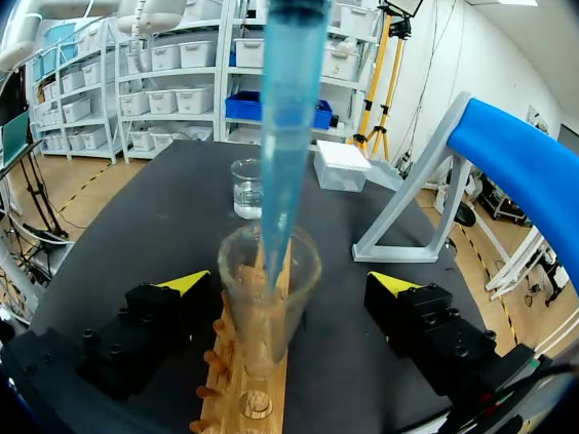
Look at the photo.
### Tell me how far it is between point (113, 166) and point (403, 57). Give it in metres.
3.384 metres

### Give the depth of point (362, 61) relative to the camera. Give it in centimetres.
152.6 centimetres

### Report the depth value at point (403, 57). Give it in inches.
61.2 inches

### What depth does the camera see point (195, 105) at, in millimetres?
1520 millimetres

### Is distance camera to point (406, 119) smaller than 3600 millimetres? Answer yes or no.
yes

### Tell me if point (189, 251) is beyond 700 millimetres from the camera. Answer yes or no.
no

